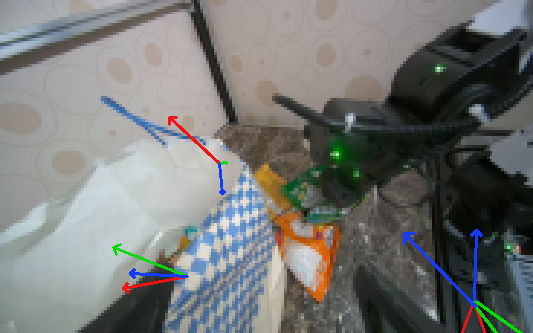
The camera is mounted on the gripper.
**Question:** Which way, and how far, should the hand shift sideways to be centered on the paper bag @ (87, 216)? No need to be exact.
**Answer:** The side-to-side move that centers the gripper on the paper bag @ (87, 216) is 27 cm to the left.

